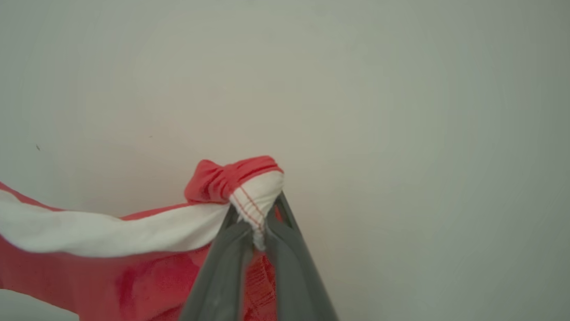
Question: How distant is the point at (241, 56) from the point at (469, 181) (centimetres)? Leave out the unit.
Answer: 20.9

Question: Next, the distance between the point at (508, 267) and the point at (510, 22). Measure in centimetres. Leave out the unit.
Answer: 19.6

Question: Report the point-to-point distance between the point at (541, 97) and the point at (464, 194). Measure in centimetres. Leave out the unit.
Answer: 8.3

Question: How far off is the point at (510, 22) from whoever took this picture (centimetres)? Leave out the unit.
Answer: 17.4

Question: distance from camera to the point at (469, 181) (centimetres)? Leave out the unit.
Answer: 20.7

